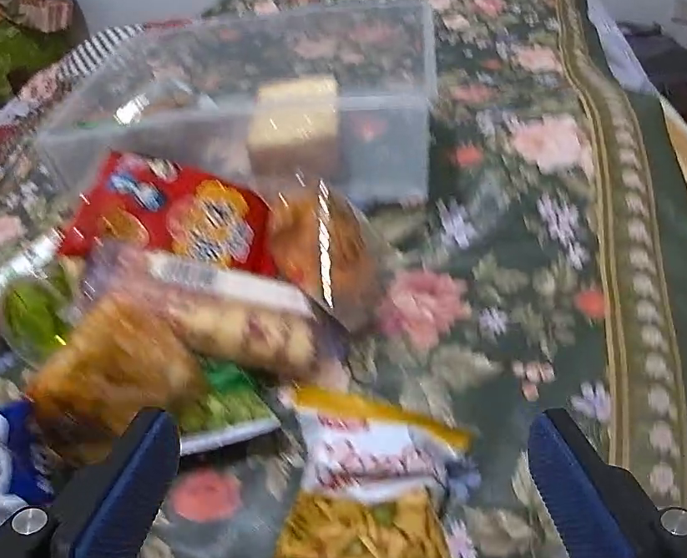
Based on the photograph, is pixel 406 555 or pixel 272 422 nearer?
pixel 406 555

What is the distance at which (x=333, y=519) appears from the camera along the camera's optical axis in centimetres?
16.3

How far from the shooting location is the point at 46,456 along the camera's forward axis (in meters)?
0.188

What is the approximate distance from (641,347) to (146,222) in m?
0.253

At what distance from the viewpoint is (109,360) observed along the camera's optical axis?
0.568 ft

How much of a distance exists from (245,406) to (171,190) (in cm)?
13.7

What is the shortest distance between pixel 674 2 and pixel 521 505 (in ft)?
6.146

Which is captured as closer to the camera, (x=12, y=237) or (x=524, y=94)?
(x=12, y=237)

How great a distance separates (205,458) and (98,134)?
203mm

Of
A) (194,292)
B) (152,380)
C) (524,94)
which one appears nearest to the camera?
(152,380)

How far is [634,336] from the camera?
21.7 centimetres

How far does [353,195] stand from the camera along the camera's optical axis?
1.014 feet

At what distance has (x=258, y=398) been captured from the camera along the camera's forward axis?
0.685 feet

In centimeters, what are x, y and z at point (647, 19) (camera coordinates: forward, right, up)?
(139.5, 104.3, 89.9)

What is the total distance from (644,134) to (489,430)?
23.3cm

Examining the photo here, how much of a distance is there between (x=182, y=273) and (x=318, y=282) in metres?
0.061

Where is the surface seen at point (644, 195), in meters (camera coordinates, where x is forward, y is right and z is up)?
(0.268, 0.179, 0.051)

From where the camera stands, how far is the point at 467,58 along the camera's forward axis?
0.534m

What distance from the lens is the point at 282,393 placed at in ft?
0.738

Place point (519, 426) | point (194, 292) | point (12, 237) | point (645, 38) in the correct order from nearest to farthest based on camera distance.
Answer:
point (519, 426) < point (194, 292) < point (12, 237) < point (645, 38)

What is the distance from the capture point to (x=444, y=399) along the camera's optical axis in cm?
21.2

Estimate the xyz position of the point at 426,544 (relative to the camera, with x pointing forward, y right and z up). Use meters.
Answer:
(0.155, 0.027, -0.089)

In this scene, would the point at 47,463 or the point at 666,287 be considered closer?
the point at 47,463
